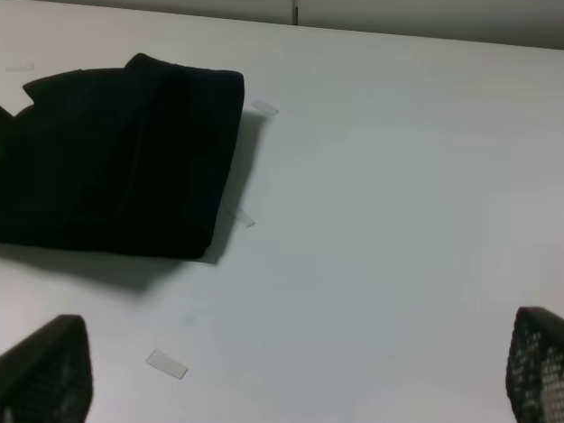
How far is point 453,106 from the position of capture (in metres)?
0.579

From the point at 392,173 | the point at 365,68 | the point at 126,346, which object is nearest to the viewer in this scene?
the point at 126,346

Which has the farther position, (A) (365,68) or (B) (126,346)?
(A) (365,68)

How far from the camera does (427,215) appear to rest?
0.484 m

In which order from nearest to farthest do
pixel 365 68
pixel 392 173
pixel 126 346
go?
pixel 126 346
pixel 392 173
pixel 365 68

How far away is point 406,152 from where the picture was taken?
0.535 metres

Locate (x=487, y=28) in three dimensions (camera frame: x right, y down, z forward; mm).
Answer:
(244, -218, 659)

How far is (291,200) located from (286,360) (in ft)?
0.502

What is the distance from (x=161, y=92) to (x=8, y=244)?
0.182 m

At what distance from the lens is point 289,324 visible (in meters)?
0.416

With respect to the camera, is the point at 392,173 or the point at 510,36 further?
the point at 510,36

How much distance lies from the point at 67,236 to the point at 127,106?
0.120 metres

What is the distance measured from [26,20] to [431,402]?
2.085 ft

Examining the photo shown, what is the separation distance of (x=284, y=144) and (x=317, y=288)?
6.61 inches

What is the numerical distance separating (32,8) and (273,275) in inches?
20.00

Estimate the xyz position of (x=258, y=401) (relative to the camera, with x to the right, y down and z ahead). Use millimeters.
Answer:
(-16, 130, 378)

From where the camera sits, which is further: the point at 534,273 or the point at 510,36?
the point at 510,36

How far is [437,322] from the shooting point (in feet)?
1.367

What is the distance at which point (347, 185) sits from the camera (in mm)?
507

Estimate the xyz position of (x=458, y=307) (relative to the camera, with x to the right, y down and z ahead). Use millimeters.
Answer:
(136, 74, 425)

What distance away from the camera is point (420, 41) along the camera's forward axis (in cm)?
65.6

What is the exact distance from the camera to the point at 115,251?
45.9 cm

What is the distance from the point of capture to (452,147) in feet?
1.771
